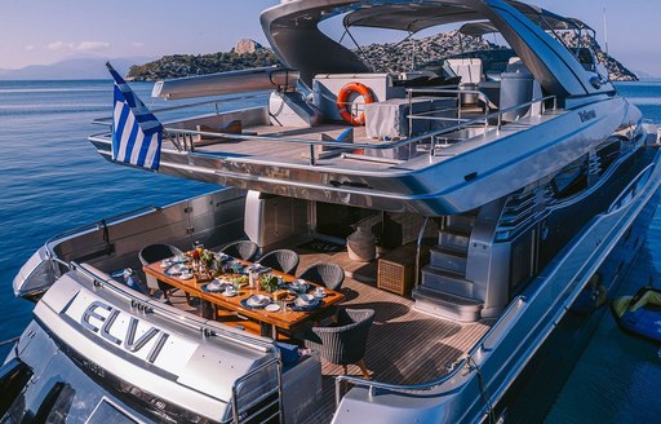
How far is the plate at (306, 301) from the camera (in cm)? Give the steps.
Edge pixels: (293, 301), (319, 301)
Real size ≈ 27.6 cm
Size in the image = 319 − 293 = 26 px
Focal length ≈ 530 px
Distance = focal length × real size / size in the image = 530 × 27.6 / 26 = 562.6 cm
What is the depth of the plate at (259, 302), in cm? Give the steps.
Edge pixels: (244, 302), (271, 300)
Real size ≈ 29.0 cm
Size in the image = √((271 − 244)² + (302 − 300)²) = 27 px
Distance = focal length × real size / size in the image = 530 × 29.0 / 27 = 569.3 cm
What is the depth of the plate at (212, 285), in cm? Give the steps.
Edge pixels: (202, 285), (225, 285)
Real size ≈ 26.4 cm
Size in the image = 225 − 202 = 23 px
Distance = focal length × real size / size in the image = 530 × 26.4 / 23 = 608.3 cm
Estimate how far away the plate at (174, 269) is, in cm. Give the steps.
Edge pixels: (165, 271), (187, 267)
Real size ≈ 28.2 cm
Size in the image = √((187 − 165)² + (271 − 267)²) = 22 px
Distance = focal length × real size / size in the image = 530 × 28.2 / 22 = 679.4 cm
